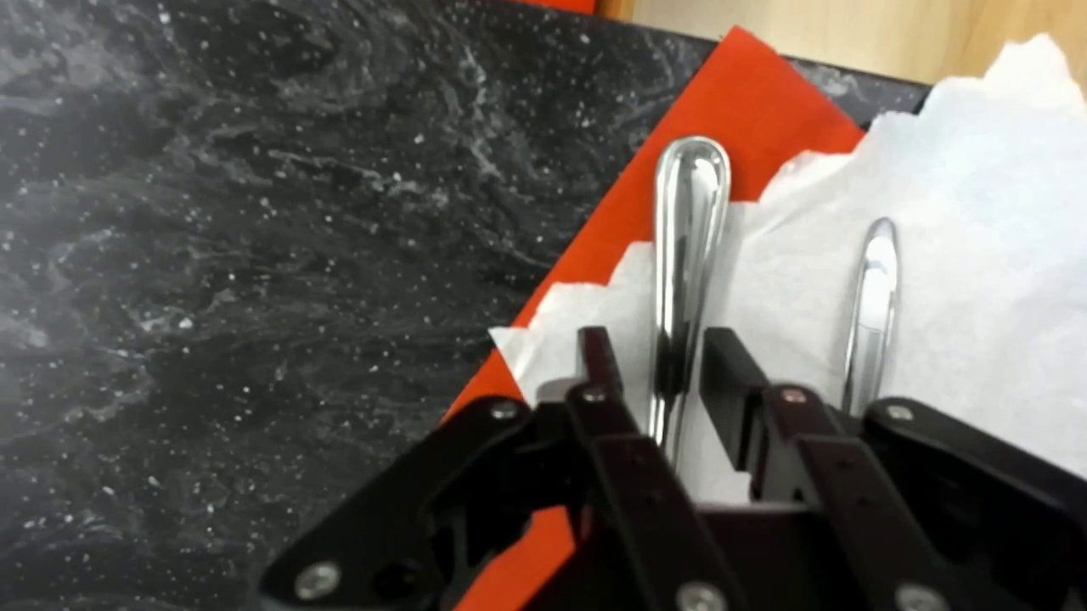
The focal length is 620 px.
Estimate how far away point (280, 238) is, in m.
0.171
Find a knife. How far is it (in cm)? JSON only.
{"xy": [680, 271], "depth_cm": 17.4}
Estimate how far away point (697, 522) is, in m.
0.083
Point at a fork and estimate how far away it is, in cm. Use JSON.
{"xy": [871, 314], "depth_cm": 18.6}
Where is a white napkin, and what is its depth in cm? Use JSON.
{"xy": [977, 213], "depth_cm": 18.8}
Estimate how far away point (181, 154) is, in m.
0.167
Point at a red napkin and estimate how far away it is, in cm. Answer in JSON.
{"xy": [760, 110], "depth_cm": 18.1}
